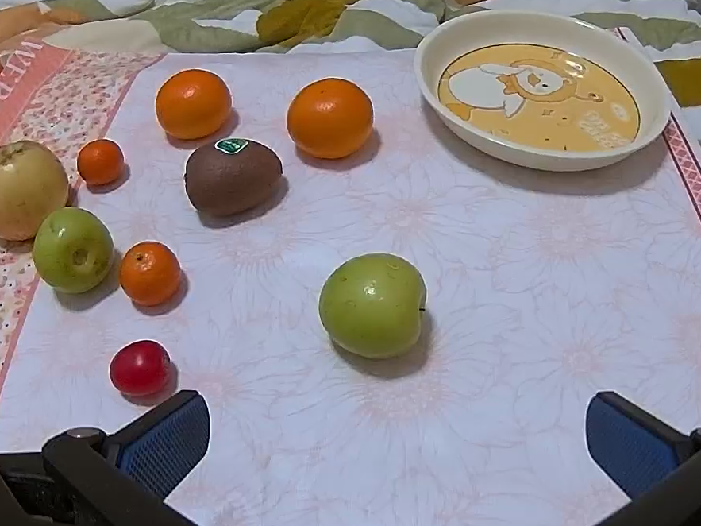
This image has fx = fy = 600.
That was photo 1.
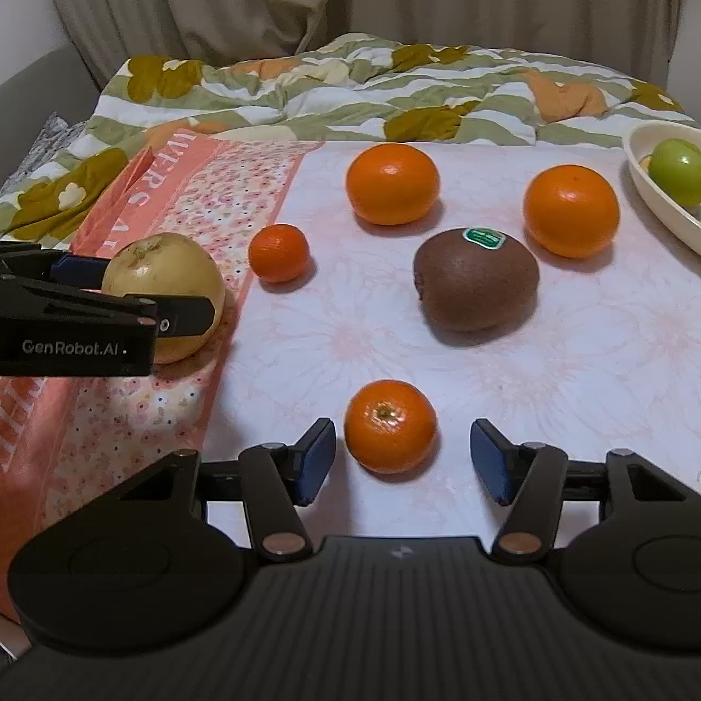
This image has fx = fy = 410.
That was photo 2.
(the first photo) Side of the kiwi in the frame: left.
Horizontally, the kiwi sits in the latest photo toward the right.
